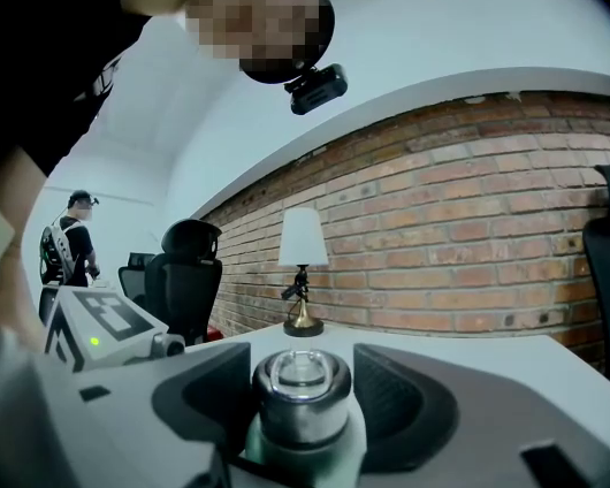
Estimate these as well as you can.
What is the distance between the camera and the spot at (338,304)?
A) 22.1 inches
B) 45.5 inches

A

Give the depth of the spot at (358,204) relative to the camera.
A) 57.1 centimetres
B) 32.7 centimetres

A

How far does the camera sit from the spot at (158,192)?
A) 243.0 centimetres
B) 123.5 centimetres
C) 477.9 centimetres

A

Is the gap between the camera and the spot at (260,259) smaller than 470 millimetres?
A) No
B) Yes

A

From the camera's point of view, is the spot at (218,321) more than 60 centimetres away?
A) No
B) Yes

B

